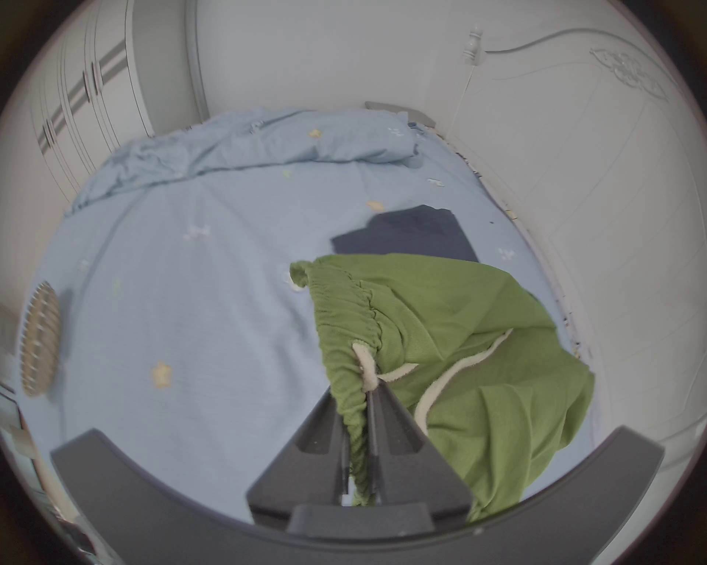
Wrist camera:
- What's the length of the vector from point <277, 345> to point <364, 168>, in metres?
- 0.439 m
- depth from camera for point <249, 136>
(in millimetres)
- 391 mm
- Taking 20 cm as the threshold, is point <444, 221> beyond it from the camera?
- Yes
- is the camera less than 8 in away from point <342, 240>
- No
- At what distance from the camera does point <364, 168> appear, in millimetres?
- 432 mm
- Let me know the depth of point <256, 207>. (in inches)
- 12.7 in
